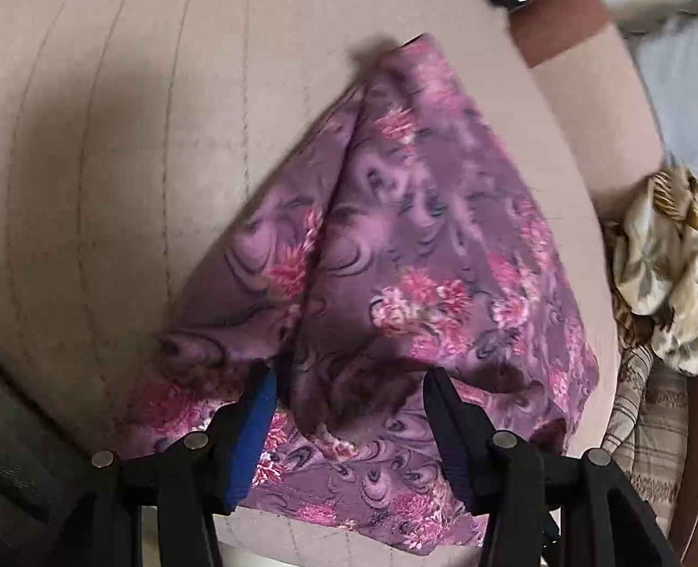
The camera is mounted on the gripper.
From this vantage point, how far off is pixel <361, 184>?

13.8 cm.

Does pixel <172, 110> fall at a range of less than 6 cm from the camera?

No.

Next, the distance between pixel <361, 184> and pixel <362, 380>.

8.0 cm.

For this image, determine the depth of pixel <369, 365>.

12.5 cm.

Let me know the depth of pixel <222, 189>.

11.8 cm.

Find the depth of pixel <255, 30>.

12.6 cm.

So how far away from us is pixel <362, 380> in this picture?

12.1 cm.

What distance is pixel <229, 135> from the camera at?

11.9 cm.

